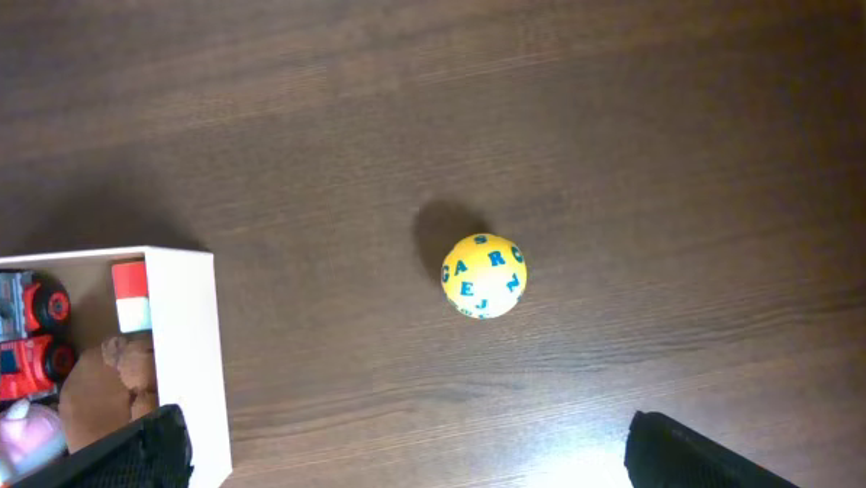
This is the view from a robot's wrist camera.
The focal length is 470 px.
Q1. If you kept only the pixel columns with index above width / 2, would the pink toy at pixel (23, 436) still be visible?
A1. No.

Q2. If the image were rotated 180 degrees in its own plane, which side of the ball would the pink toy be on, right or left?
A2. Right.

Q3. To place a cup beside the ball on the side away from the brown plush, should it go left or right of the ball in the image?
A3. Right.

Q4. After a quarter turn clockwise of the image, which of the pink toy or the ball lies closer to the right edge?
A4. The ball.

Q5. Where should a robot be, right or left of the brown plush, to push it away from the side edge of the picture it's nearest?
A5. Left.

